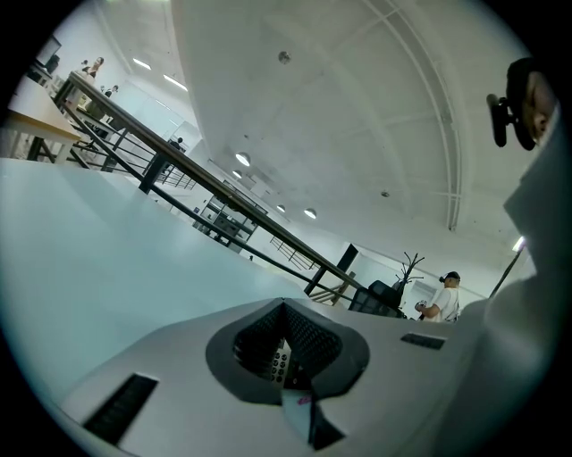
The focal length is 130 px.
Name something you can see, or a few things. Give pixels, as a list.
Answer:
- keypad (279, 362)

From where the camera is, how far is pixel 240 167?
19.388ft

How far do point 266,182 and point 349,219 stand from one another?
4.052 m

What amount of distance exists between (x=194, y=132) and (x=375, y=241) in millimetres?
6934

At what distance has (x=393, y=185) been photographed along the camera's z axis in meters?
2.690

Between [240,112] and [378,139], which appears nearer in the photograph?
[378,139]

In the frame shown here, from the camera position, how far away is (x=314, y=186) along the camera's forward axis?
472.6 cm

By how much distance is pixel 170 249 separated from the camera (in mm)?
313

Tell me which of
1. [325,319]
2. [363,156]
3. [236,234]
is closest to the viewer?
[325,319]

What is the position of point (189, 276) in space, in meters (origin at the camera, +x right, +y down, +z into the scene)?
(-0.241, 0.124, 0.286)

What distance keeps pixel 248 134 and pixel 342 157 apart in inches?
119.32

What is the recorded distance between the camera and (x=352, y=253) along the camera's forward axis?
4.970m

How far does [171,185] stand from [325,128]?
16.496ft

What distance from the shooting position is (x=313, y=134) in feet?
9.425

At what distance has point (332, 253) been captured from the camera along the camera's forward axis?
4929 millimetres

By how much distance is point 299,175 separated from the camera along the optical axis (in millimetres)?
4654

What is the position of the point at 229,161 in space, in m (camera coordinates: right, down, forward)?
(-2.635, -3.115, 5.717)

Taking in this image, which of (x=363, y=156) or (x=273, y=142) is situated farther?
(x=273, y=142)
